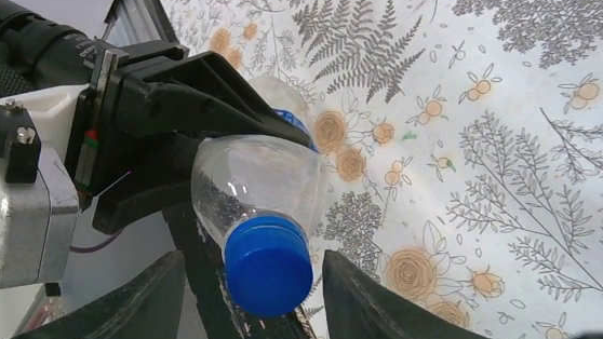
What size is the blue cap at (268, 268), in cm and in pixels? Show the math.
Actual span ~ 3.5 cm
Opposite edges: (263, 215), (273, 316)
Apparent span = sqrt((273 - 263)**2 + (316 - 215)**2) = 101 px
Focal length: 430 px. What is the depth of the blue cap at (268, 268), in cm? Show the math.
Distance = focal length * actual span / apparent span = 430 * 3.5 / 101 = 14.9 cm
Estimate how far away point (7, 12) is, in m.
0.206
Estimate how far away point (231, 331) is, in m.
0.462
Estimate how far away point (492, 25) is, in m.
0.296
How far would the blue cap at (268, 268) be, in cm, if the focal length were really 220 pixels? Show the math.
Distance = focal length * actual span / apparent span = 220 * 3.5 / 101 = 7.6 cm
